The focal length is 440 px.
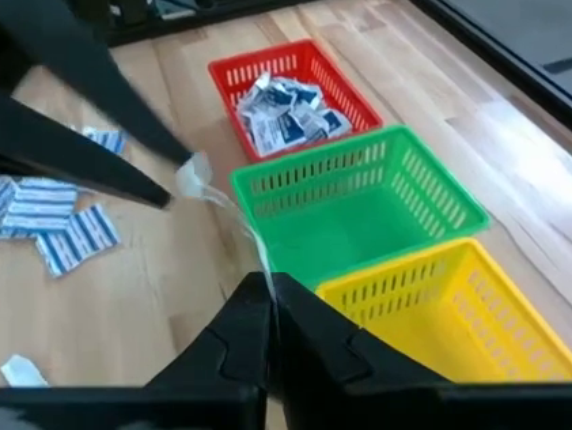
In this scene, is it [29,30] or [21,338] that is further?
[21,338]

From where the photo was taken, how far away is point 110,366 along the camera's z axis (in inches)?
11.63

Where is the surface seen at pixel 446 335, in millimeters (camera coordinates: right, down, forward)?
(108, 82, 313)

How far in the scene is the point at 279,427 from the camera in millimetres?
275

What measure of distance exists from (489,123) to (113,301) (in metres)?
0.389

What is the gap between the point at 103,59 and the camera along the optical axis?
9.1 centimetres

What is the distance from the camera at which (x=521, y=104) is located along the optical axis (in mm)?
478

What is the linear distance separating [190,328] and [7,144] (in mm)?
249

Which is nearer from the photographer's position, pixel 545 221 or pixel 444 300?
pixel 444 300

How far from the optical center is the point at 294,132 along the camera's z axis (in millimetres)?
369

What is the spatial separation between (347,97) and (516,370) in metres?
0.251

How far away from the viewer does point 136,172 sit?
0.298 ft

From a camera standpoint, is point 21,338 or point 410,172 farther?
point 410,172

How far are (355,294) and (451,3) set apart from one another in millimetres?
467

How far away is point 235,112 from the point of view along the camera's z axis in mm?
421

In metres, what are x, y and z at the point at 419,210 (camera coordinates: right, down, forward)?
(0.105, -0.004, 0.368)

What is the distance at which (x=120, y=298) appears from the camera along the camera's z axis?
1.083 feet

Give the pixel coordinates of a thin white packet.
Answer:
(193, 178)
